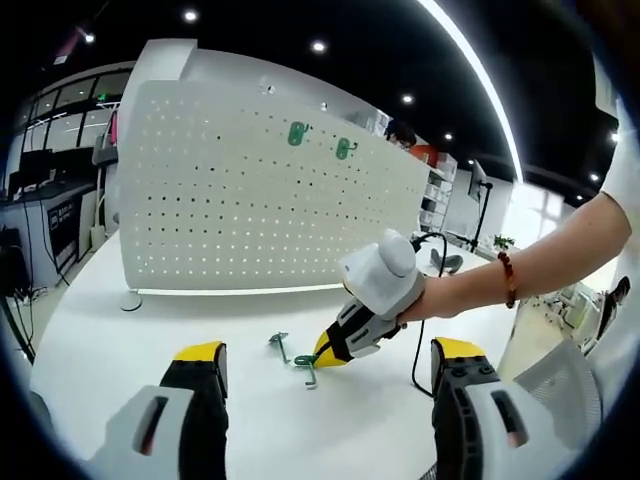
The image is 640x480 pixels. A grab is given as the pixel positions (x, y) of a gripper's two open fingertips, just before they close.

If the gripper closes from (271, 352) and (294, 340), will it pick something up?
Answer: Yes

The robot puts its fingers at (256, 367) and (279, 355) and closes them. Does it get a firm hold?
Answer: No

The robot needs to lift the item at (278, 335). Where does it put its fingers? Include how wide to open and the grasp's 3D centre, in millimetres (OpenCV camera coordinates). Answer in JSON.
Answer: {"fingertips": [[263, 349], [293, 336]], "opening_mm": 58, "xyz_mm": [-69, 146, 285]}

